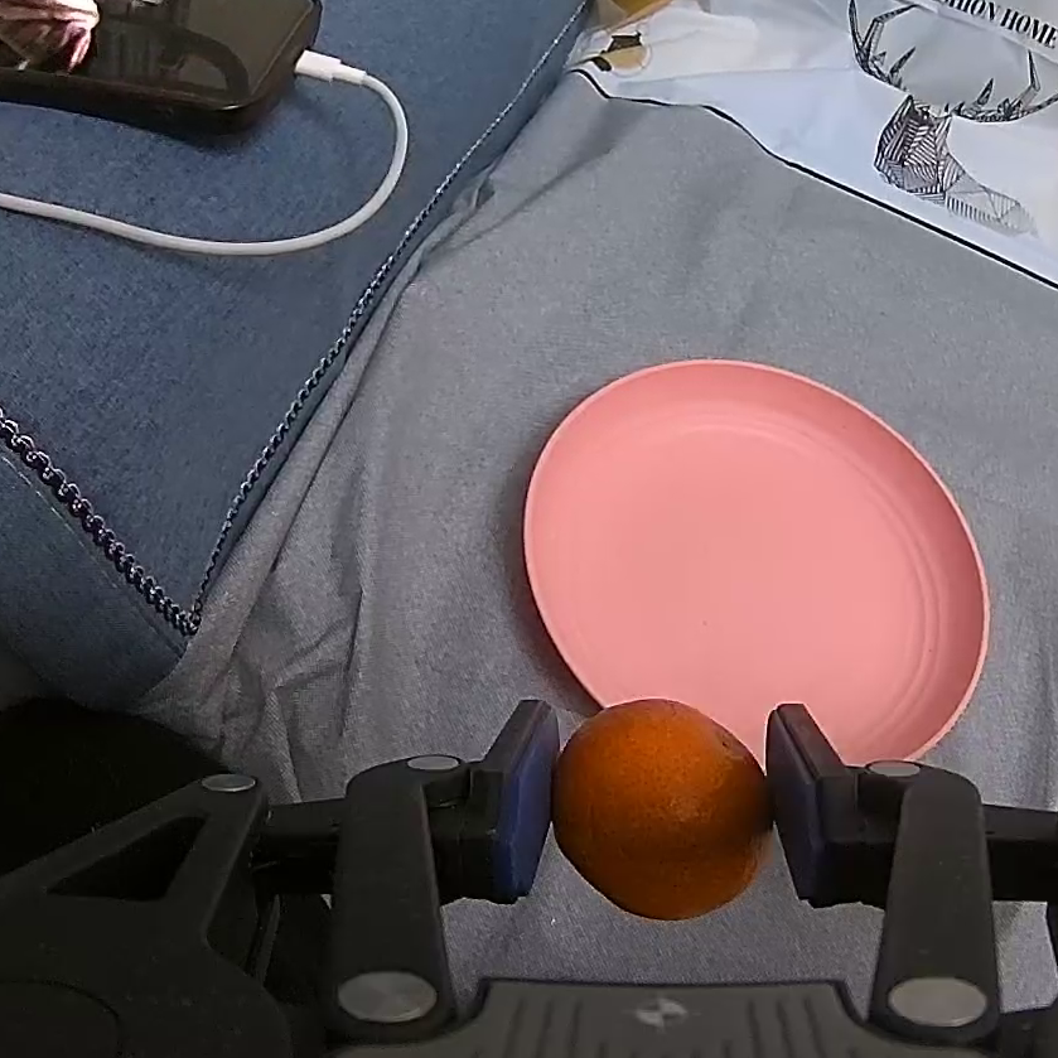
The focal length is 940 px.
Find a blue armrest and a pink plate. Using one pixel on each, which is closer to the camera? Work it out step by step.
Blue armrest: at (64, 414), depth ≈ 20.4 cm
Pink plate: at (738, 545), depth ≈ 38.9 cm
Comparison: 20.4 < 38.9
Answer: blue armrest
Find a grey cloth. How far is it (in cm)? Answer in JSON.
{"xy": [366, 624], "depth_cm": 31.0}
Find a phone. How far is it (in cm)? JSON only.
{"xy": [170, 49], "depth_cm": 23.8}
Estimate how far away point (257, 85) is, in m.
0.242
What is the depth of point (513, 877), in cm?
9.8
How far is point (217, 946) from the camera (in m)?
0.065
